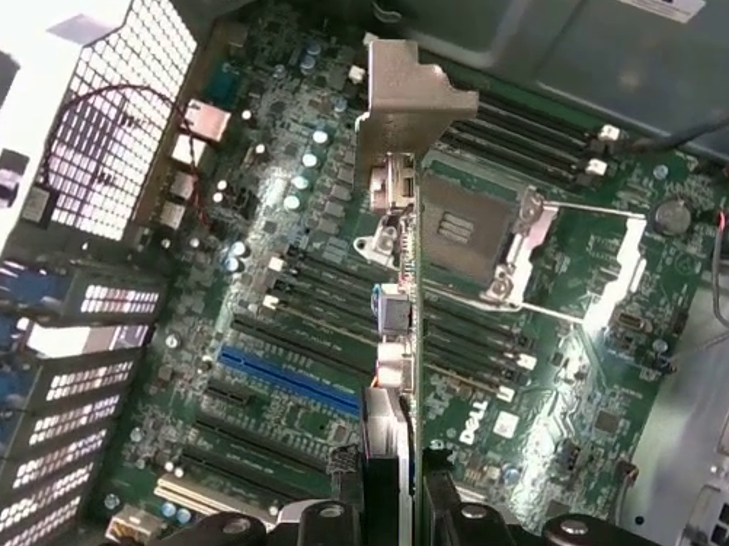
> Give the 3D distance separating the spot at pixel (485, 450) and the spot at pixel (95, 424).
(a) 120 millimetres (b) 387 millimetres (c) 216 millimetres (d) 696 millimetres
(c) 216 millimetres
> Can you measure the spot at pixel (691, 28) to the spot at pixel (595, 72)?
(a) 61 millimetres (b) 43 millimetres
(a) 61 millimetres
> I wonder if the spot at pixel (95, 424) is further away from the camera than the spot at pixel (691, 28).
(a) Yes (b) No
(a) Yes
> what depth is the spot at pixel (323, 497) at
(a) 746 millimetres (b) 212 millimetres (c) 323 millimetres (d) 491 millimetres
(c) 323 millimetres
